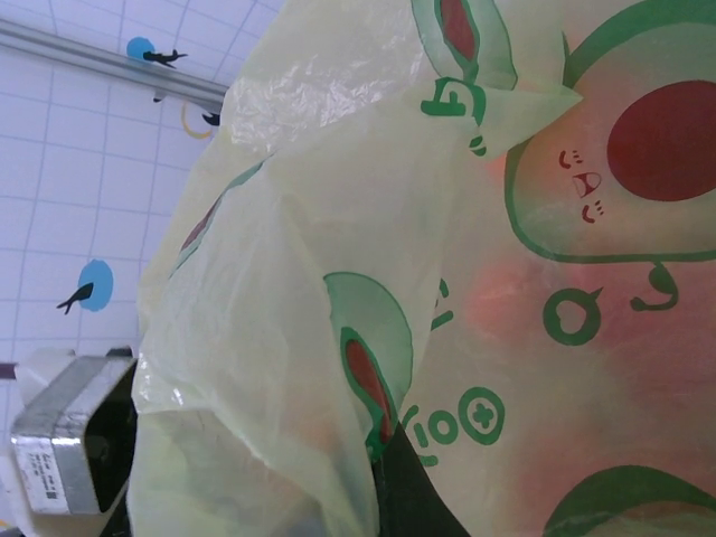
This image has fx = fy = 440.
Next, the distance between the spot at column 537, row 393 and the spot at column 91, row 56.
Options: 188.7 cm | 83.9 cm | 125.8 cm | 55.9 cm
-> 83.9 cm
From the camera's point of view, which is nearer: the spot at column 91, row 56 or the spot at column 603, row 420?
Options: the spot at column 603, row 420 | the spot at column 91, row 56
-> the spot at column 603, row 420
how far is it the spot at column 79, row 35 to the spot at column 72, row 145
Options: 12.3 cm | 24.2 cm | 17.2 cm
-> 17.2 cm
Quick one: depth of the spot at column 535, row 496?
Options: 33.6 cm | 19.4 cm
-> 19.4 cm
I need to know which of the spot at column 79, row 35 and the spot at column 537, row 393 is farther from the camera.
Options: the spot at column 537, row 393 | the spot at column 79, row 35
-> the spot at column 79, row 35
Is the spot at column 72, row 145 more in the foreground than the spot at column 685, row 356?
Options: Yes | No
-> No
